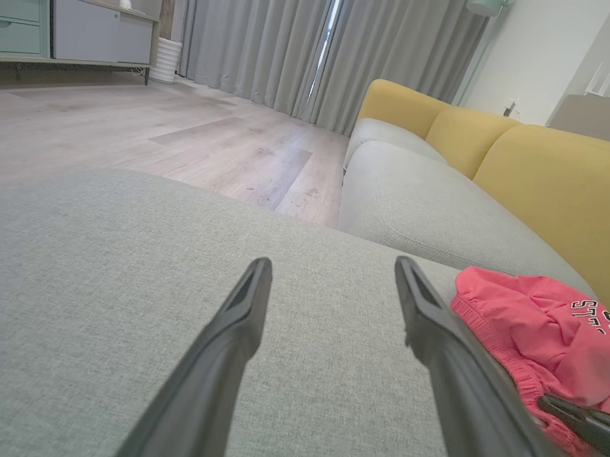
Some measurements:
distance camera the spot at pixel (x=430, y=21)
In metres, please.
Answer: About 3.06 m.
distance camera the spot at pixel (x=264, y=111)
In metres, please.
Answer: About 3.28 m.
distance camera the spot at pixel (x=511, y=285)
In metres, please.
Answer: About 0.34 m.
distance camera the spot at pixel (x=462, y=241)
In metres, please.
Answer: About 0.62 m.
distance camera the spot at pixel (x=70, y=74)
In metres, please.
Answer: About 2.27 m.
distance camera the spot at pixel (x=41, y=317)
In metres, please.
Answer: About 0.19 m.
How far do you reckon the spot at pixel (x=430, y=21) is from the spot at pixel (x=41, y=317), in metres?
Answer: About 3.84 m.
